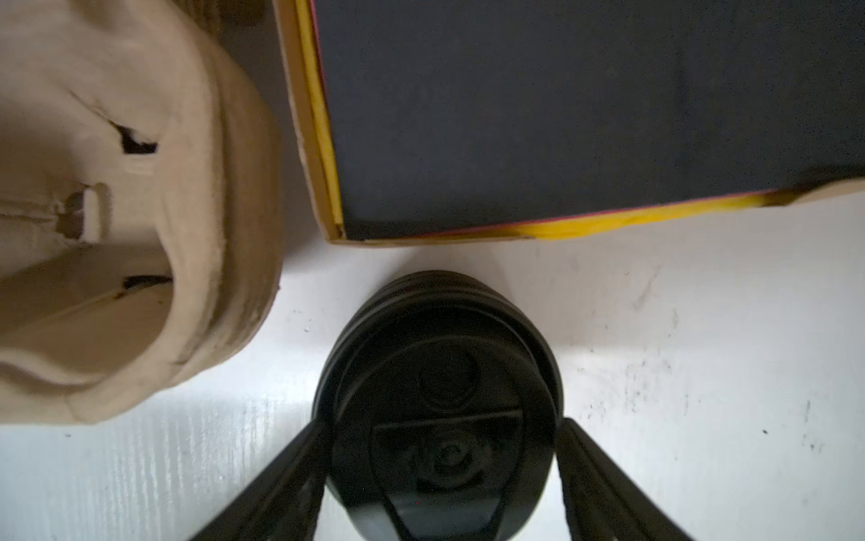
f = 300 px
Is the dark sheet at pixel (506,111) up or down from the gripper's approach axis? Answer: up
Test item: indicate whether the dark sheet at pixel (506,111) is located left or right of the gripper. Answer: right
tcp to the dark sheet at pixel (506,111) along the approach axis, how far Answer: 4.1 centimeters
